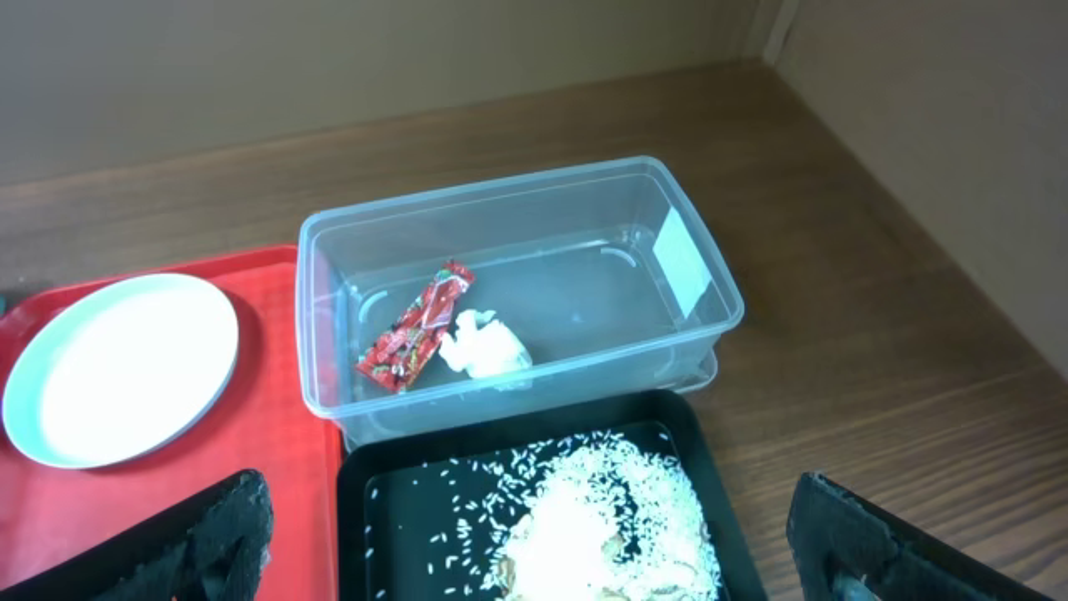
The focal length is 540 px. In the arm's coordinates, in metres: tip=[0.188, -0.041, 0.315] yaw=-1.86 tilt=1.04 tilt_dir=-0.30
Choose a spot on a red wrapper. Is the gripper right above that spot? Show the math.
Red wrapper: at (391, 364)
Spot straight below the gripper: below the picture
Error right in the picture ≈ -0.112 m
Error up in the picture ≈ 0.189 m
Picture right, in the arm's axes = (cos(yaw), sin(yaw)) = (cos(-1.86), sin(-1.86)) = (-0.285, -0.958)
Picture up, in the arm's axes = (-sin(yaw), cos(yaw)) = (0.958, -0.285)
Move = error right × picture right + error up × picture up = -0.112 × (-0.285, -0.958) + 0.189 × (0.958, -0.285) = (0.213, 0.053) m
Target = tip + move = (0.188, -0.041) + (0.213, 0.053) = (0.401, 0.012) m
Distance to move = √(0.213² + 0.053²) = 0.219 m
Lined up (within 0.02 m)? 0.219 ≥ 0.02, so no
